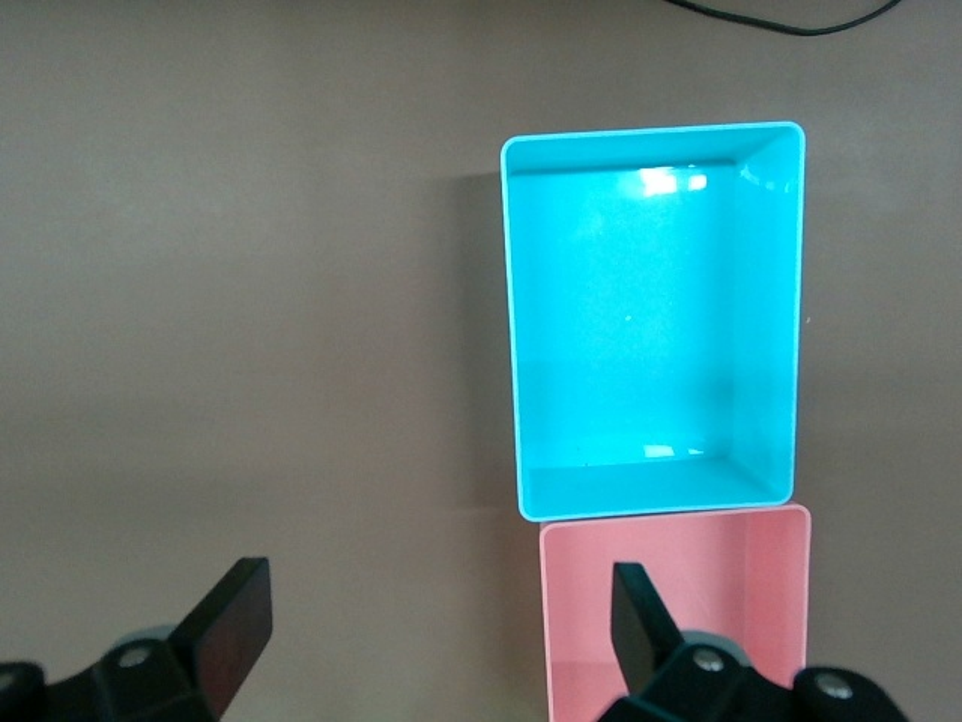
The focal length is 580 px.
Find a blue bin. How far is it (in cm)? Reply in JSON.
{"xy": [653, 241], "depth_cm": 56.3}
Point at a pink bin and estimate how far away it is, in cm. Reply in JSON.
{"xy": [729, 570], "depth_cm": 61.5}
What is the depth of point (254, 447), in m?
0.590
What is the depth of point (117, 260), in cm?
56.0
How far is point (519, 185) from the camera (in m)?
0.553
